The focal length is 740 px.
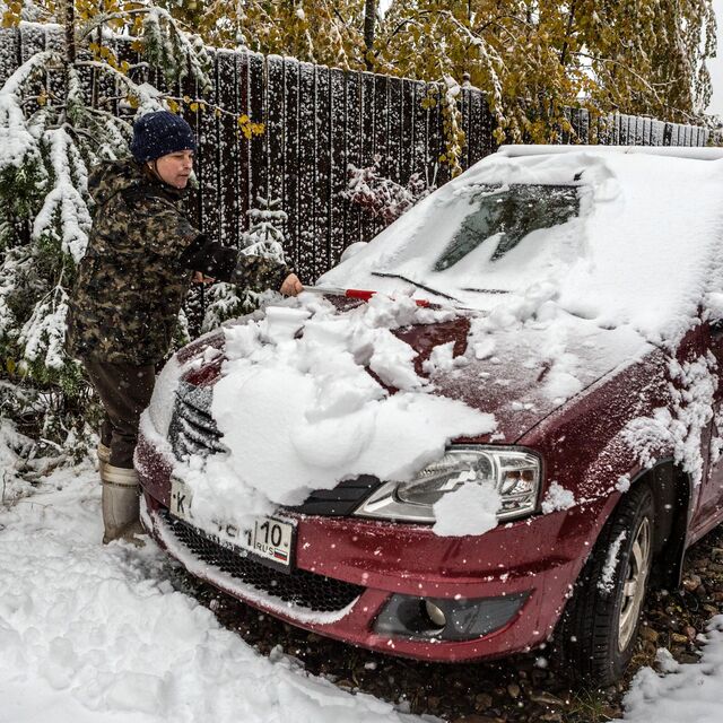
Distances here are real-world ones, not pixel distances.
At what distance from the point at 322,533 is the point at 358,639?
322mm

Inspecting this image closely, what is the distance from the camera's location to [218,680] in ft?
7.20

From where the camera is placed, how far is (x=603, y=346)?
7.88 feet

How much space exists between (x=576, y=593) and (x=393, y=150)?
4.84m

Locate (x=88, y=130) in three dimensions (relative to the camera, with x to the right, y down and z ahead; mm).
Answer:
(-1418, -1200, 3828)

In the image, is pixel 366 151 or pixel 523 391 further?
pixel 366 151

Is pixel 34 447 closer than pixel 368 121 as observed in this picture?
Yes

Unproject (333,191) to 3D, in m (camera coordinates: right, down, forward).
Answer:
(-0.22, -1.35, 5.87)

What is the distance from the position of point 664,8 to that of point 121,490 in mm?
9891

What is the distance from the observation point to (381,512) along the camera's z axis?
6.68ft

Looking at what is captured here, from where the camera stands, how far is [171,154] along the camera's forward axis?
2889mm

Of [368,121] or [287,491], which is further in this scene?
[368,121]

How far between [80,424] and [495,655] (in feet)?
9.96

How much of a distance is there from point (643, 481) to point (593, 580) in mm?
362

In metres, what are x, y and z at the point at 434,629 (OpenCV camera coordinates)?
(0.20, 0.75, 2.05)

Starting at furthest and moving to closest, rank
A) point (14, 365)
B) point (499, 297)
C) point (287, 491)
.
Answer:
point (14, 365), point (499, 297), point (287, 491)

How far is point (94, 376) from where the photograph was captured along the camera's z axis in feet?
10.0

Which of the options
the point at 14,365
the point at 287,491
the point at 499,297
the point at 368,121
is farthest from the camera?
the point at 368,121

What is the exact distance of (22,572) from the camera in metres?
2.73

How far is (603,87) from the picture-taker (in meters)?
8.58

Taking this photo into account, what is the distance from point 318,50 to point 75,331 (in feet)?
15.4

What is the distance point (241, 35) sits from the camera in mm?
6121

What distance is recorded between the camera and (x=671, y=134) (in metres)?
10.6
